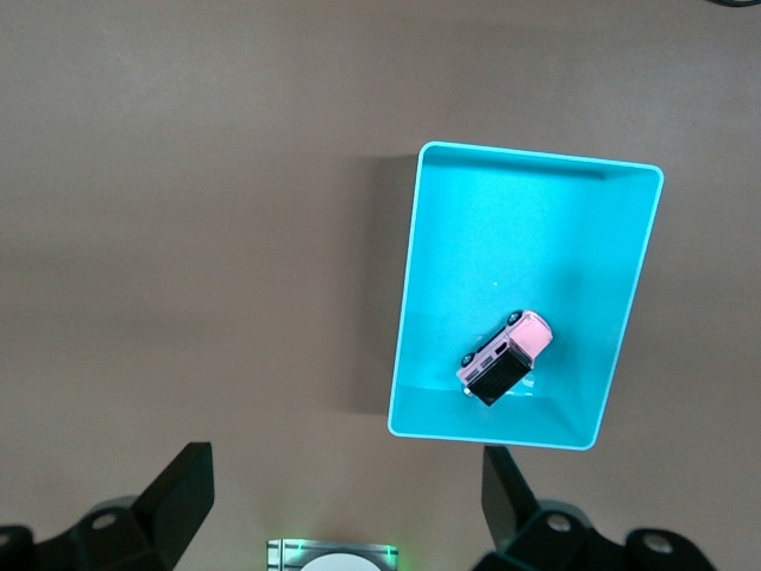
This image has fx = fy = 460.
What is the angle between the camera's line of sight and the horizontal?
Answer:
75 degrees.
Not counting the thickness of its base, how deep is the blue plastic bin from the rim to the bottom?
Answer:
100 millimeters.
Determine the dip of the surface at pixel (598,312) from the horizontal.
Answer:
83 degrees.
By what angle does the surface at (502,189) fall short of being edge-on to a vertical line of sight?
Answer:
90 degrees.
